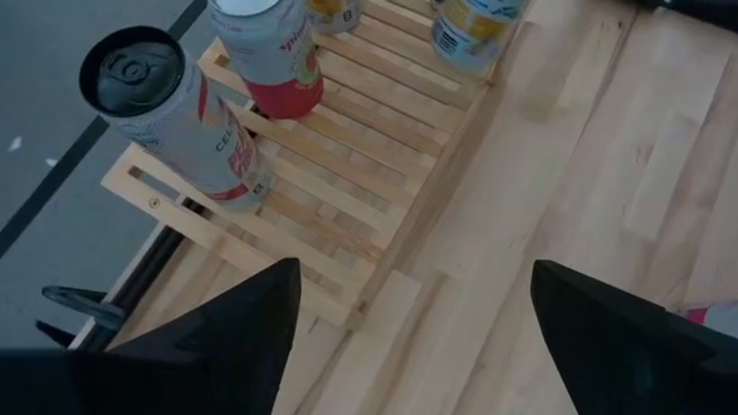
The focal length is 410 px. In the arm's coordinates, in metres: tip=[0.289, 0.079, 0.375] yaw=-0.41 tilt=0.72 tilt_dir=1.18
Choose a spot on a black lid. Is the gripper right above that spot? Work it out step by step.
Black lid: pixel (135, 72)
Spot straight below the gripper: (403, 351)
Gap right in the image ≈ -0.142 m
Gap up in the image ≈ 0.120 m
Image right, in the arm's axes = (cos(yaw), sin(yaw)) = (cos(-0.41), sin(-0.41)) = (0.917, -0.399)
Image up, in the arm's axes = (-sin(yaw), cos(yaw)) = (0.399, 0.917)
Move = gap right × image right + gap up × image up = -0.142 × (0.917, -0.399) + 0.120 × (0.399, 0.917) = (-0.082, 0.167) m
Goal = tip + move = (0.289, 0.079) + (-0.082, 0.167) = (0.207, 0.246) m
Length of the move = √((-0.082)² + 0.167²) = 0.186 m
Lined up (within 0.02 m)? 0.186 ≥ 0.02, so no
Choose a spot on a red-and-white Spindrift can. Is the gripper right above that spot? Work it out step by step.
Red-and-white Spindrift can: pixel (269, 44)
Spot straight below the gripper: (403, 351)
Gap right in the image ≈ -0.093 m
Gap up in the image ≈ 0.185 m
Image right, in the arm's axes = (cos(yaw), sin(yaw)) = (cos(-0.41), sin(-0.41)) = (0.917, -0.399)
Image up, in the arm's axes = (-sin(yaw), cos(yaw)) = (0.399, 0.917)
Move = gap right × image right + gap up × image up = -0.093 × (0.917, -0.399) + 0.185 × (0.399, 0.917) = (-0.011, 0.207) m
Goal = tip + move = (0.289, 0.079) + (-0.011, 0.207) = (0.278, 0.286) m
Length of the move = √((-0.011)² + 0.207²) = 0.207 m
Lined up (within 0.02 m)? 0.207 ≥ 0.02, so no
